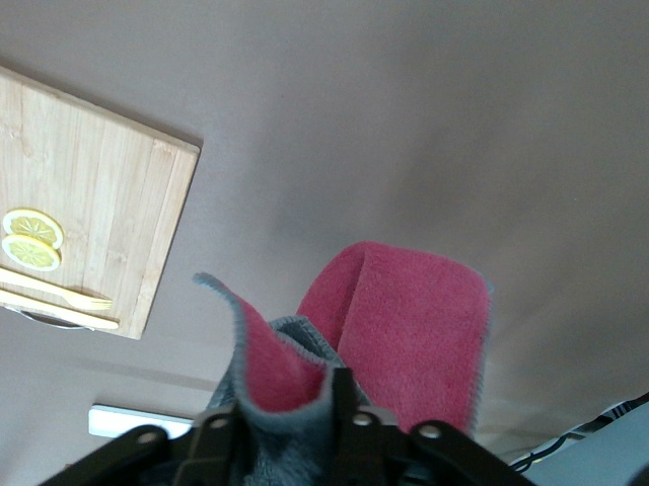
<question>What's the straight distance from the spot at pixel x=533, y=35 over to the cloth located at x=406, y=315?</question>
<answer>286 mm.</answer>
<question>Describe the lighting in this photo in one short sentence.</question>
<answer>The lighting is fairly dim and uneven, with soft shadows across the grey surface.</answer>
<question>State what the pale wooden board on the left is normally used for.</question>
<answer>It is normally used for cutting or preparing food on.</answer>
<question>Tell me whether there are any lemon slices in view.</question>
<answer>Yes, on the wooden board.</answer>
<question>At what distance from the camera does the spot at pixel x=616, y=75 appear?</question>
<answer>353 mm.</answer>
